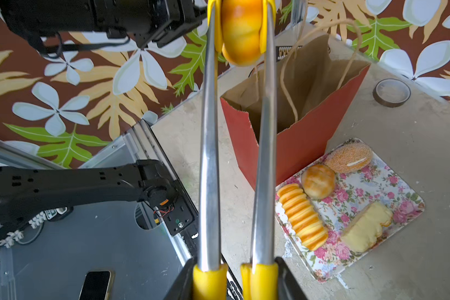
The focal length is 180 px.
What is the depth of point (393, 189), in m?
0.438
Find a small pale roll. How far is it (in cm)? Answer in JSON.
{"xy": [351, 157], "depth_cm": 43.5}
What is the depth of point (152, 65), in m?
0.556
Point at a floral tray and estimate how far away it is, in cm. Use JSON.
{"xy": [373, 183], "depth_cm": 45.0}
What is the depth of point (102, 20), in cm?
17.0
